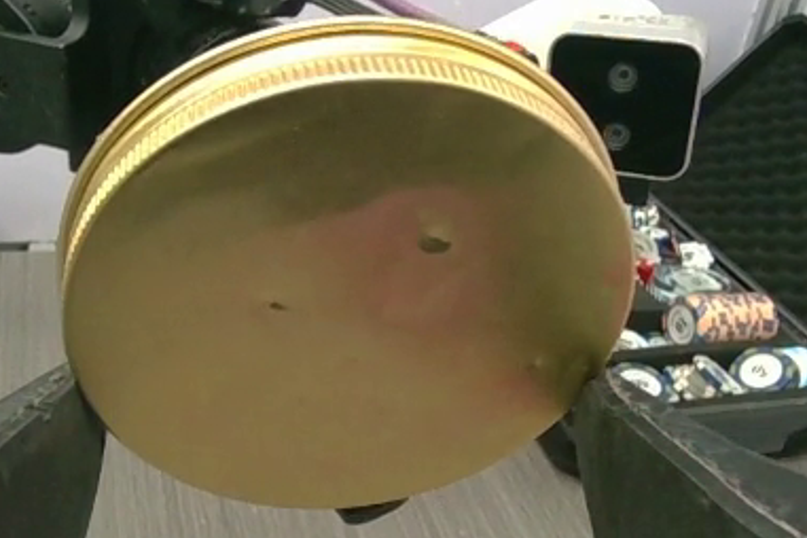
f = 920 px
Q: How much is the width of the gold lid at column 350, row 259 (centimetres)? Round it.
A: 7 centimetres.
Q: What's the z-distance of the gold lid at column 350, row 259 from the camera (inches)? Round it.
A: 5 inches.
